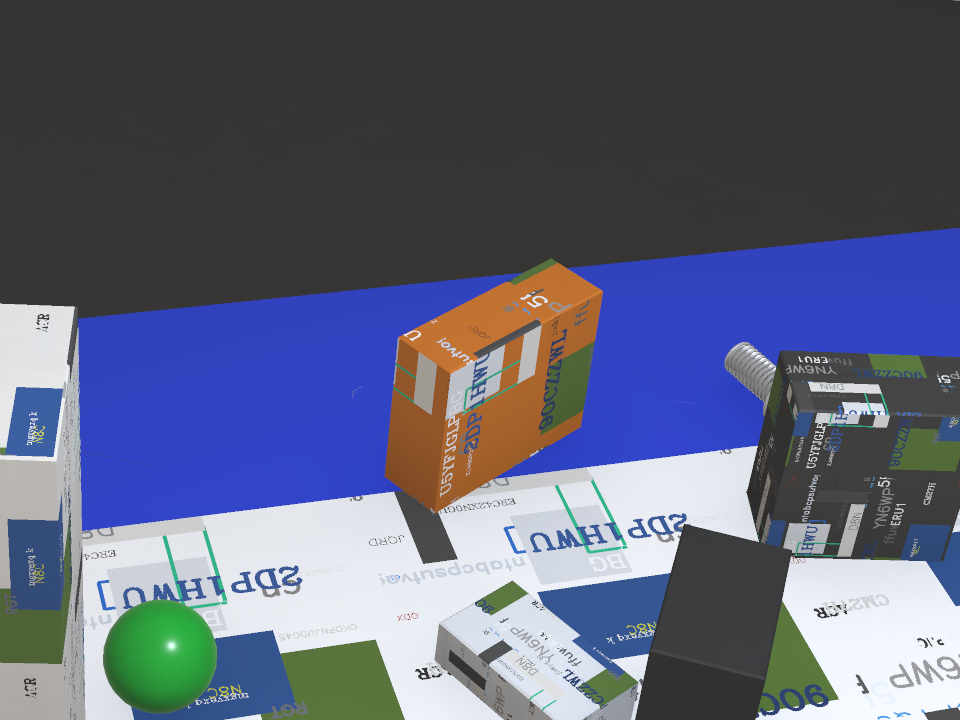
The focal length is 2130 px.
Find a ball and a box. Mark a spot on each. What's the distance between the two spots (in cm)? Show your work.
Ball: at (160, 656), depth ≈ 73.1 cm
Box: at (714, 629), depth ≈ 71.7 cm
Difference in the image plane ≈ 18.9 cm
Depth difference = 73.1 − 71.7 = 1.4 cm
Straight-line distance = √(difference in the image plane² + depth difference²) = √(18.9² + 1.4²) = 19.0 cm
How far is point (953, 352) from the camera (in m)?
0.980
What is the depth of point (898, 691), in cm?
80.1
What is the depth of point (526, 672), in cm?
76.1
